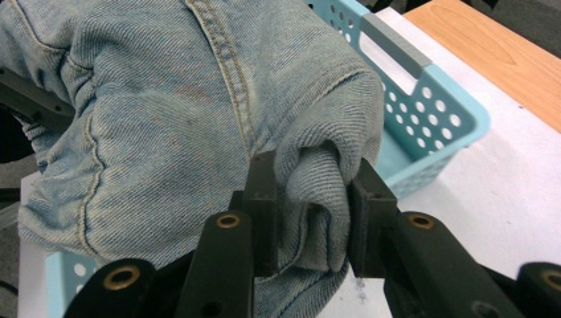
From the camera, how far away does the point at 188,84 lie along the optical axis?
0.122 meters

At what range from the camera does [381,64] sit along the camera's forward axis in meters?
0.261

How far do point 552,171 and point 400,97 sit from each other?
139 mm

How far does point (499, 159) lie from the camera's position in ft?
0.823

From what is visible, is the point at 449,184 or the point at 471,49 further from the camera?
the point at 471,49

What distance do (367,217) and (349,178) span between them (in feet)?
0.044

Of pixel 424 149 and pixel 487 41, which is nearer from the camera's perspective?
pixel 424 149

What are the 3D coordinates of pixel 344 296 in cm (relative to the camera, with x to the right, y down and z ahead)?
(4.9, 10.5, 21.8)

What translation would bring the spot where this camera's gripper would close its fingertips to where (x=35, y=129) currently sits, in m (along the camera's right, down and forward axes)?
(-0.146, -0.023, 0.047)

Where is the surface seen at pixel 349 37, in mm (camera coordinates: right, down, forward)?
(70, -121, 286)

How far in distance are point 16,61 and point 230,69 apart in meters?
0.112

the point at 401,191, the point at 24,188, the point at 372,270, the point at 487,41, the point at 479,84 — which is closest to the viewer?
the point at 372,270

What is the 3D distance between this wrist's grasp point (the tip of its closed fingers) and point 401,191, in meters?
0.136

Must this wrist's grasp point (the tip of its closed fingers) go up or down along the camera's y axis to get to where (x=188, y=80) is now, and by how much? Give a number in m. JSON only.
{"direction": "up", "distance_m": 0.040}

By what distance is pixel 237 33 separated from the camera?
127 mm

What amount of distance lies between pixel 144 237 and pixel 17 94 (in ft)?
0.288

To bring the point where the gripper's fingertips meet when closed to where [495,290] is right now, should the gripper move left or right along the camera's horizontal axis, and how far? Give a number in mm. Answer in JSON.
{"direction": "right", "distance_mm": 28}

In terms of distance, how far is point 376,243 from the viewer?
2.91 inches

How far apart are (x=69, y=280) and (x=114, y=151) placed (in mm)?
142

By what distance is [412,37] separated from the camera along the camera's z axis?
1.123ft

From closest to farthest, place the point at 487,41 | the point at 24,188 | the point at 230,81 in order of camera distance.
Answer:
the point at 230,81
the point at 24,188
the point at 487,41

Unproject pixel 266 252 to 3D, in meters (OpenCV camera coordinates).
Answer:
(-0.003, 0.024, 0.073)

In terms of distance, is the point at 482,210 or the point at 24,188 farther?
the point at 24,188

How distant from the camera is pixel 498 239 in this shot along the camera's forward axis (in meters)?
0.220

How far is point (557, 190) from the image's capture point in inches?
9.10

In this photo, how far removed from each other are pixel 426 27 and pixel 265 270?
404 mm

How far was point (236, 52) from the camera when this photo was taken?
12.8 cm
